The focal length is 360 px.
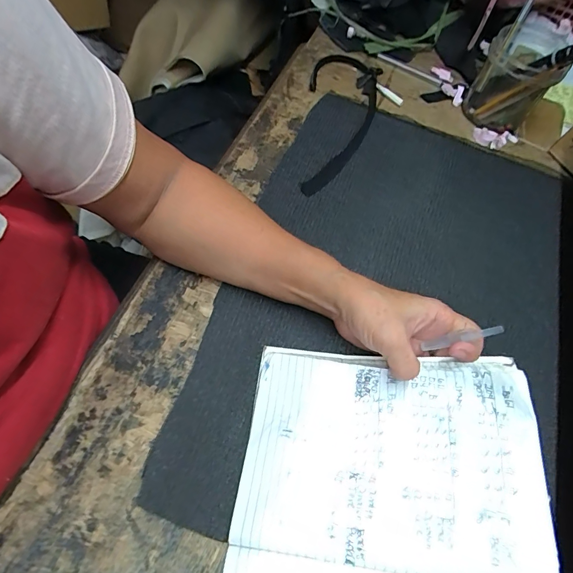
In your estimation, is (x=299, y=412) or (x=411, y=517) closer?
(x=411, y=517)

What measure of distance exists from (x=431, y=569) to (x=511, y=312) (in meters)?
0.242

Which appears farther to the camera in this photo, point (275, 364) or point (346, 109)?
point (346, 109)

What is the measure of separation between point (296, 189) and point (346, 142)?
9.5 cm

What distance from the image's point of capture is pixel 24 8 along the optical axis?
17.5 centimetres

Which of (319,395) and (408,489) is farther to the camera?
(319,395)

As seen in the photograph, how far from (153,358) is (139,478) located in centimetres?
9.0

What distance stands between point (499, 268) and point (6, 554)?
47.2cm

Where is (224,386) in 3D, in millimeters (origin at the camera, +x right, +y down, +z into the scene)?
(-51, 83, 300)

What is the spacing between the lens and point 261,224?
12.32 inches

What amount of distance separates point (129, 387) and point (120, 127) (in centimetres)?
19.7

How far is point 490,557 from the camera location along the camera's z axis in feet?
0.721

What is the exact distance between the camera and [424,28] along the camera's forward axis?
1.841 feet

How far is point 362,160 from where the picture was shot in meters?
0.436

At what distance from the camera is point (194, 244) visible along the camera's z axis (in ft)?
1.019

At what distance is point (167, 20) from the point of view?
2.694ft

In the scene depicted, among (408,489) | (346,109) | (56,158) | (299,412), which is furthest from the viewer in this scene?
(346,109)

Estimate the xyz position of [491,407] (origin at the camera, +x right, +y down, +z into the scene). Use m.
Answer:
(0.145, 0.086, 0.258)

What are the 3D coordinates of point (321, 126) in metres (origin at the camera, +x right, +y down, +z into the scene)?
(0.044, -0.200, 0.454)

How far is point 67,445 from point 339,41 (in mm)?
618

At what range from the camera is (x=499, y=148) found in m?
0.465

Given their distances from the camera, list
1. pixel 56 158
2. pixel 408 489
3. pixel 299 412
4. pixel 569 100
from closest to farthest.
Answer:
pixel 56 158
pixel 408 489
pixel 299 412
pixel 569 100

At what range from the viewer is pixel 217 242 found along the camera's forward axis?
1.004ft
